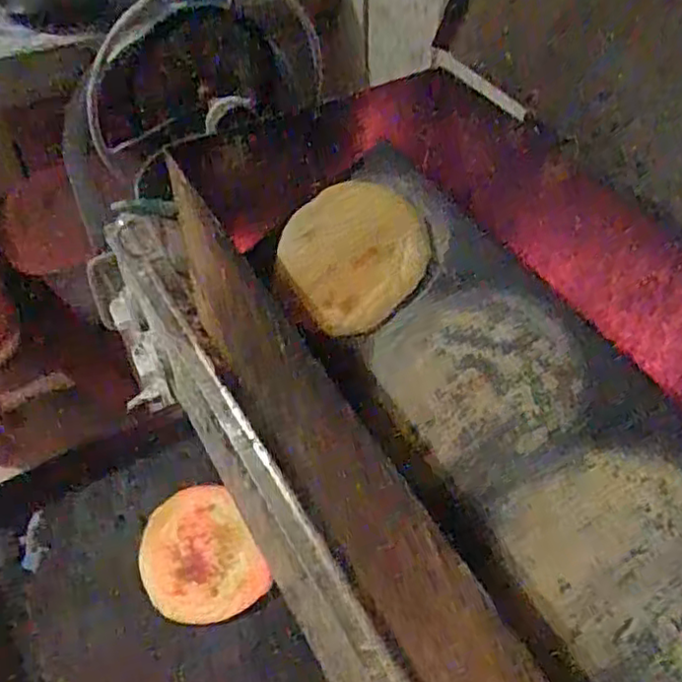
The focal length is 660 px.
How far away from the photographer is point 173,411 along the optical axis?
2.476 feet

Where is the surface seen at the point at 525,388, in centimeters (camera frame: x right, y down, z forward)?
(12.7, 3.3, 45.8)

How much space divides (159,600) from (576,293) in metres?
0.47

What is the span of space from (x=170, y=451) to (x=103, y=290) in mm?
239

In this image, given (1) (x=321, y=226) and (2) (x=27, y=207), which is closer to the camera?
(1) (x=321, y=226)

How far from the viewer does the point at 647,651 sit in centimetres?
37.0

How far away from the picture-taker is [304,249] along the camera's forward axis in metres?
0.55

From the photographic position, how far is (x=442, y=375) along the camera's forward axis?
0.48 m

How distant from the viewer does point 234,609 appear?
0.62m

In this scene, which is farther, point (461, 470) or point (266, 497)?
point (266, 497)

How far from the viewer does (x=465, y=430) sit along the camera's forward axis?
1.519 feet

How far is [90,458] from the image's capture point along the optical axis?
72.3 cm

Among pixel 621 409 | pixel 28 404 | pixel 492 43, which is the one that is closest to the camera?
pixel 621 409

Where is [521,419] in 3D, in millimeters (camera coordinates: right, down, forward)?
(123, 53, 450)

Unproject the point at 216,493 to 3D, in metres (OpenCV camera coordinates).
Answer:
(-0.128, 0.157, 0.684)

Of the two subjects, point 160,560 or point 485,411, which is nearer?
point 485,411

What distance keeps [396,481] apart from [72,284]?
85.2cm

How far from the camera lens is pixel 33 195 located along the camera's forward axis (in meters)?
0.98

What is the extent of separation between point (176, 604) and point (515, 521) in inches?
14.05

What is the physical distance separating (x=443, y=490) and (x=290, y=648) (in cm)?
25.1

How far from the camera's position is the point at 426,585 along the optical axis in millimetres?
455

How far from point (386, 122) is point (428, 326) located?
0.24 meters

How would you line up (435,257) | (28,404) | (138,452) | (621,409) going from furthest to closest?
1. (28,404)
2. (138,452)
3. (435,257)
4. (621,409)
